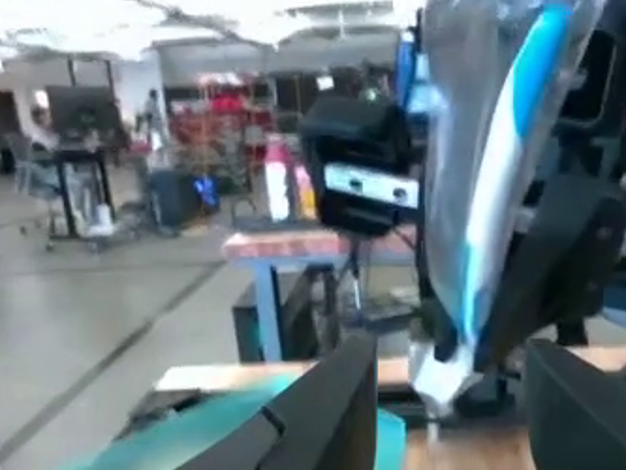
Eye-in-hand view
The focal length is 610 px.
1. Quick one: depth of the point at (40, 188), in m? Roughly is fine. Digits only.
5.8
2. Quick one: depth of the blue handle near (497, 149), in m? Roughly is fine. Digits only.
0.1
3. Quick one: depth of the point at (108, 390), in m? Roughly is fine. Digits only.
3.0
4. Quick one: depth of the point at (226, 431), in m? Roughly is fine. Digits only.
0.6
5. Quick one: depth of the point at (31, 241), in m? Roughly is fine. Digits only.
6.0
